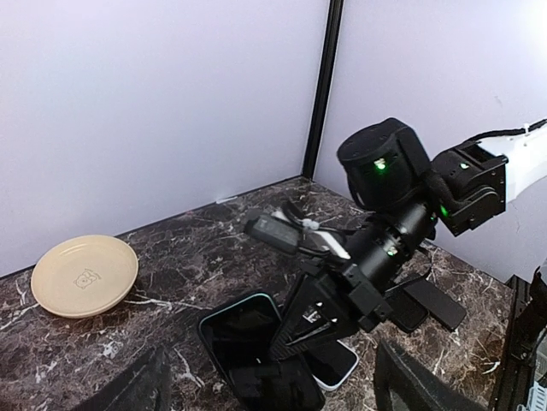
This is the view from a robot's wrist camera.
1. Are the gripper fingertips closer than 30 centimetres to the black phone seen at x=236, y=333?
Yes
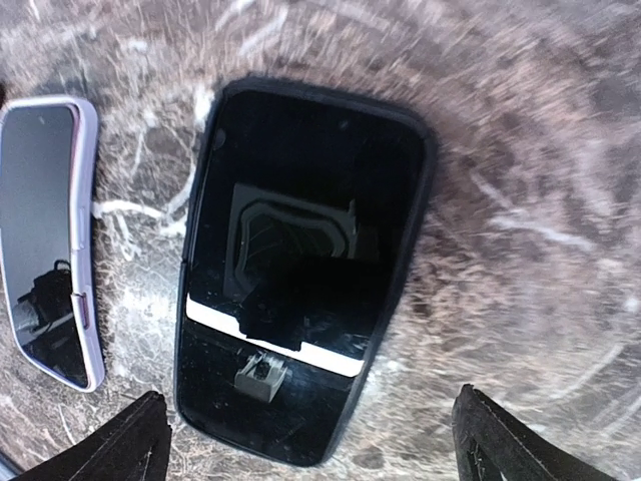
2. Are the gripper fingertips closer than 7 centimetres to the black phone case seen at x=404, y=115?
No
